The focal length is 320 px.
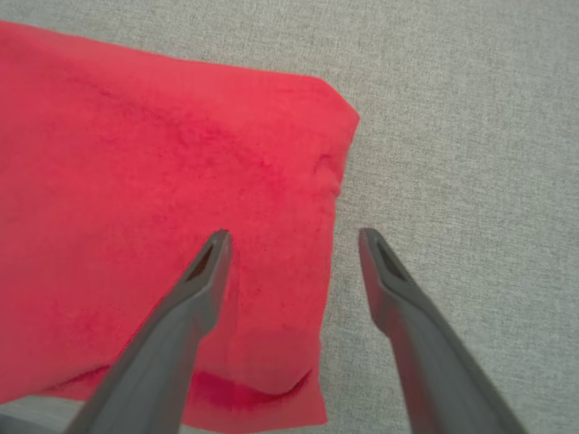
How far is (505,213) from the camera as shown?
0.546ft

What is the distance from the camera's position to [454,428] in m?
0.054

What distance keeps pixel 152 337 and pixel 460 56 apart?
0.695ft

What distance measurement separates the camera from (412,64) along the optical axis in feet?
0.596

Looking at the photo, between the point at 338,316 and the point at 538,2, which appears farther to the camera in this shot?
the point at 538,2

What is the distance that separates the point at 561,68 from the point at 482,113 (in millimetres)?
65

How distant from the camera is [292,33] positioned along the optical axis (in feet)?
0.601

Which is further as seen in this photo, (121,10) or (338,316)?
(121,10)

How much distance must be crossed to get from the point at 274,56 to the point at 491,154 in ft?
0.427

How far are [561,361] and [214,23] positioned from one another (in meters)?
0.258

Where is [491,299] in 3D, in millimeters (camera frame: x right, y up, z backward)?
(100, -41, -160)

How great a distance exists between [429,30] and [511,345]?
0.586ft

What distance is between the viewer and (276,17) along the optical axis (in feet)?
0.608

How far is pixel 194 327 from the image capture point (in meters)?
0.076

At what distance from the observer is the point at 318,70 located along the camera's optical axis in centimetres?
17.8

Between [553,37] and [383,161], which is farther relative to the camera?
[553,37]

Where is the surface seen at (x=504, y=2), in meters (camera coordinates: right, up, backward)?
(0.136, 0.136, -0.198)

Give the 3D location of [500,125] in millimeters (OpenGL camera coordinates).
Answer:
(116, 50, -176)

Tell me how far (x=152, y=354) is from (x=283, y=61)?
164mm

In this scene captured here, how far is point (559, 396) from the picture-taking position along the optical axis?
0.156 metres

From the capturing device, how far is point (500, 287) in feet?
0.526
